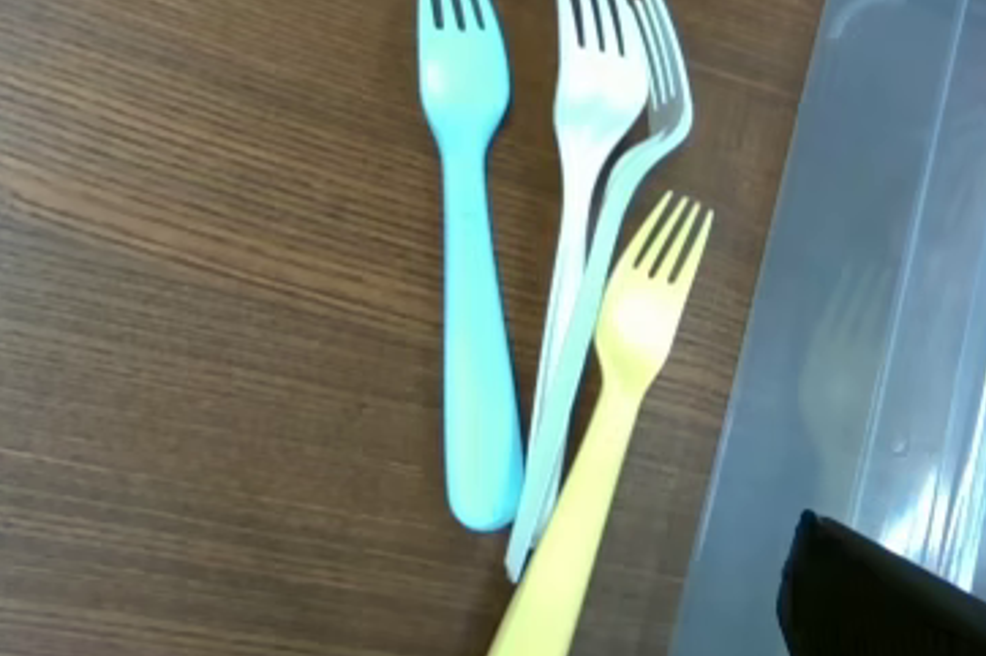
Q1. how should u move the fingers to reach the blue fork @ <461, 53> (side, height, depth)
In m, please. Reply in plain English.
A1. I'd say 0.027 meters to the right, 0.013 meters up and 0.171 meters forward.

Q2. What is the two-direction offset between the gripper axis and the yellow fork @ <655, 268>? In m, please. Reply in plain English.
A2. Aligning the claw with the yellow fork @ <655, 268> in the gripper's own frame takes 0.085 meters to the right and 0.046 meters down.

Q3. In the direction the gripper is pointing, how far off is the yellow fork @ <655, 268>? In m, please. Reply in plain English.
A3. Approx. 0.158 meters.

